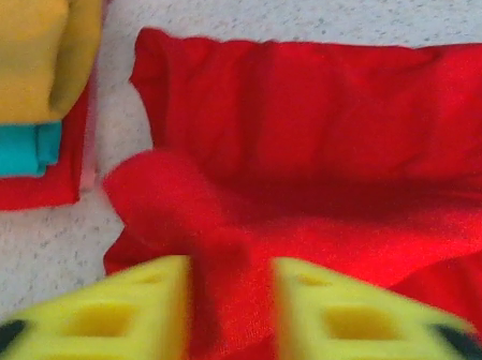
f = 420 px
Prompt: Should a rope on the red cloth at 406,169 be pulled leftwards to centre it in the frame?
Response: yes

Prompt: For someone standing behind the camera and looking the same way, is the red cloth at 406,169 to their left or right?
Response: right

